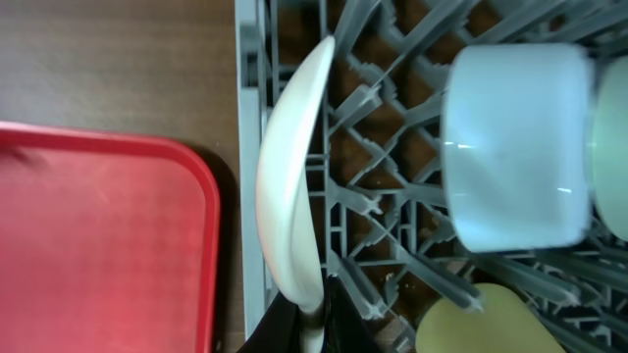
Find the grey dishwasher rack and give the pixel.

(249, 117)

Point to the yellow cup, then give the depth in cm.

(482, 324), 18 cm

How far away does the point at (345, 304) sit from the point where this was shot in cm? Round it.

7 cm

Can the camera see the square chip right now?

No

